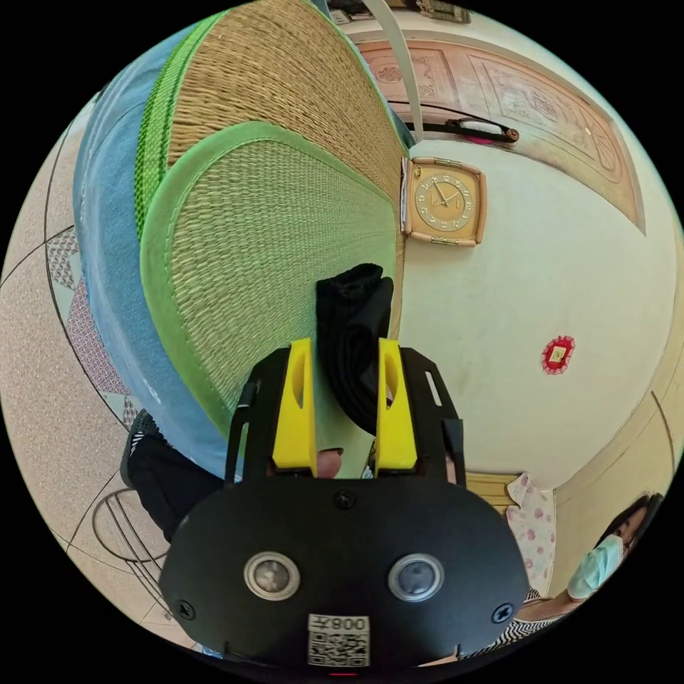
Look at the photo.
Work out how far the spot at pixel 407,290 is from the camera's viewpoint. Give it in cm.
97.1cm.

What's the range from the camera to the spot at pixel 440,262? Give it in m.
0.837m.

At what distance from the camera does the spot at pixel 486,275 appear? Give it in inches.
30.5in.

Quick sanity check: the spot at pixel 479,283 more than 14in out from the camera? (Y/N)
Y.

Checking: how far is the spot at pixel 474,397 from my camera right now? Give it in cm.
109.5cm.

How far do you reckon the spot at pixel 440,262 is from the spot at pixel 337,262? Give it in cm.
80.9cm.

